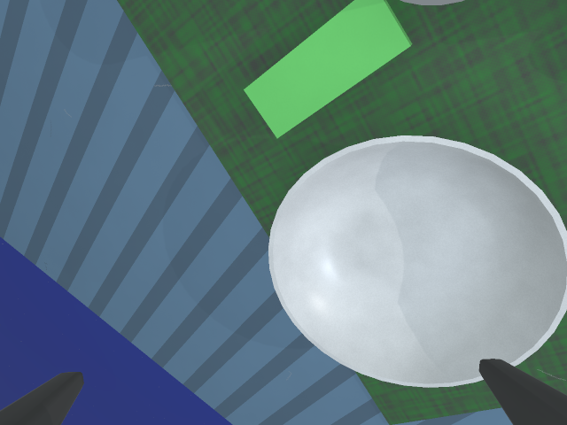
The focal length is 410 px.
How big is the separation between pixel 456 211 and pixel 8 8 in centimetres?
33.2

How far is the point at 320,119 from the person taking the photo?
25.3 cm

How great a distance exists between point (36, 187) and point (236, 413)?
0.902 ft

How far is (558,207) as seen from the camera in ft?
0.762

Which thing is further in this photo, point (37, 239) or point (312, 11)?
point (37, 239)

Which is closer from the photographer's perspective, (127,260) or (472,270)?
(472,270)

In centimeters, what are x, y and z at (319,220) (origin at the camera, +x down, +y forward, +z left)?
(0.5, 26.7, -2.3)

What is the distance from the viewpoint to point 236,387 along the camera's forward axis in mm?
383

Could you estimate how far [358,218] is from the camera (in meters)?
0.268

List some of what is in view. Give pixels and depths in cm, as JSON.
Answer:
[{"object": "block", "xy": [328, 64], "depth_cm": 22.1}, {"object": "bowl", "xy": [419, 260], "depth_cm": 26.7}]

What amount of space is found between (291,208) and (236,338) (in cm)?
16.2

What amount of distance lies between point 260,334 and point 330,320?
0.085 meters

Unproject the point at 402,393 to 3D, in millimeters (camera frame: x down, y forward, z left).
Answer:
(141, 322, -93)

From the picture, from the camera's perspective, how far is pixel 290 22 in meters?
0.236

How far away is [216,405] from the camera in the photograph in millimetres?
403

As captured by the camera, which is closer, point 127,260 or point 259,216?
point 259,216

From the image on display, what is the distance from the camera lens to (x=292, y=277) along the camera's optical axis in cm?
27.3

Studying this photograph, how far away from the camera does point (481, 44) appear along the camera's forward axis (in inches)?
8.34
